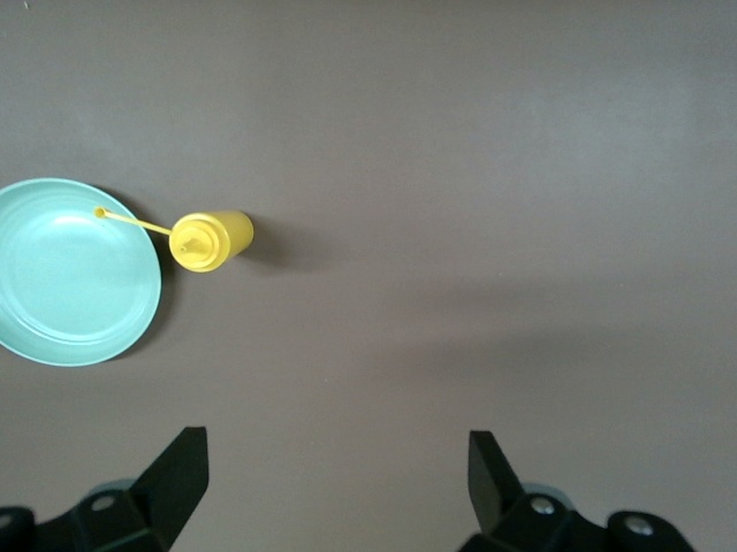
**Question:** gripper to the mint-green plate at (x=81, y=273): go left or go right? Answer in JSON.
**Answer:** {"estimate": "left"}

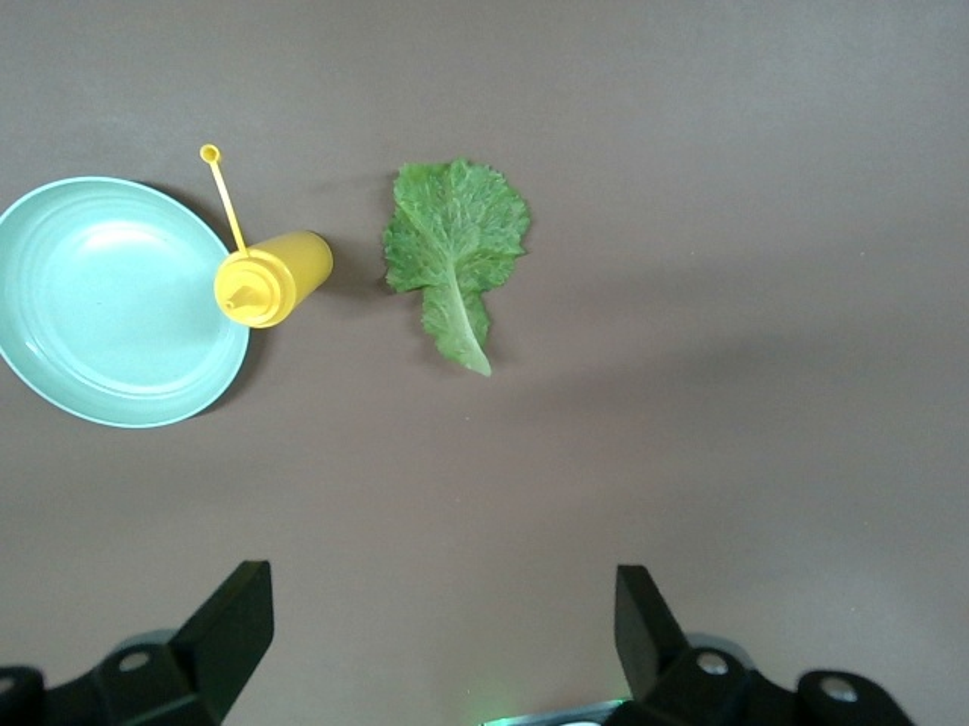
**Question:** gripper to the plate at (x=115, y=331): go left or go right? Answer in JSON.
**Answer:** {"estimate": "left"}

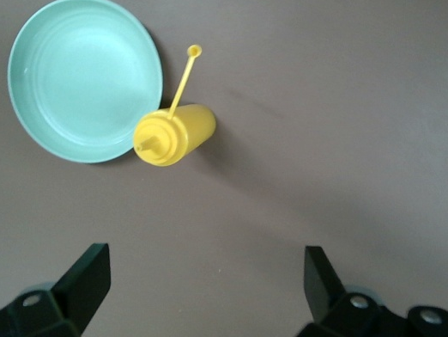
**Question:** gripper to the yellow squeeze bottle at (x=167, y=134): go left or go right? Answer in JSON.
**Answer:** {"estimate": "left"}

